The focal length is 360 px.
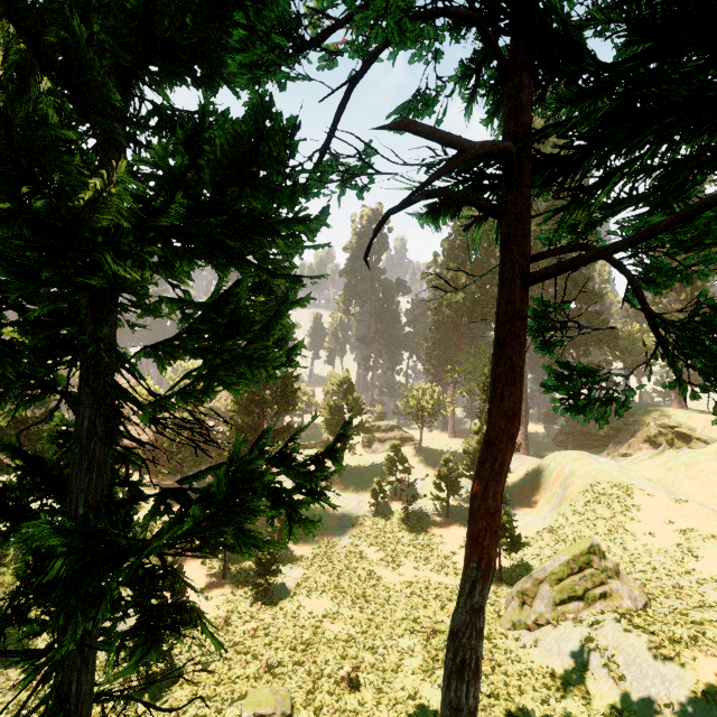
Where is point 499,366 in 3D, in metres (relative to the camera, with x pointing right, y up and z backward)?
(2.51, -0.15, -6.41)

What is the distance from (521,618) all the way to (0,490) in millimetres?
20564

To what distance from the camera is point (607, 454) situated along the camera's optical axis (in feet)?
156

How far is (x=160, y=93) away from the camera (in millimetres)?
5941

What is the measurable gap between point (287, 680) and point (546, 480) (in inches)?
1292

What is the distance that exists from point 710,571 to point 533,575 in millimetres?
12675

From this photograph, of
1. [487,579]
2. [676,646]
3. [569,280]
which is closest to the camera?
[487,579]

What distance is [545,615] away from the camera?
16.5 meters

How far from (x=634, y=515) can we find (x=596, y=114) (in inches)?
1274

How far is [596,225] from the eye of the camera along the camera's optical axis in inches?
272

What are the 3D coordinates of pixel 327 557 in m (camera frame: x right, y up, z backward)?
(-2.42, -15.63, -28.17)

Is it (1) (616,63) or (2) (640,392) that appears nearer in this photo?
(1) (616,63)

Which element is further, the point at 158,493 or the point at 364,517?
the point at 364,517

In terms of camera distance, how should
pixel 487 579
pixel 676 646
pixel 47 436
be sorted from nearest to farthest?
pixel 487 579 < pixel 47 436 < pixel 676 646

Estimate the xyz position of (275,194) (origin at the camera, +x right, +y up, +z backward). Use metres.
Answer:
(-1.20, 2.35, -5.14)

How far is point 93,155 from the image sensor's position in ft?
15.4

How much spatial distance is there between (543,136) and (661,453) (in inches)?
1801

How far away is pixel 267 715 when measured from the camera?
39.0 ft

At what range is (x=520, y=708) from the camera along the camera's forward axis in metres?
12.1

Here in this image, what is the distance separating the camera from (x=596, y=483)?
31.8m

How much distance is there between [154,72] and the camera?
5.70 metres

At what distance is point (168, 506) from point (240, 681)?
14.0 meters

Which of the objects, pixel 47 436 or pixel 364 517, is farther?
pixel 364 517
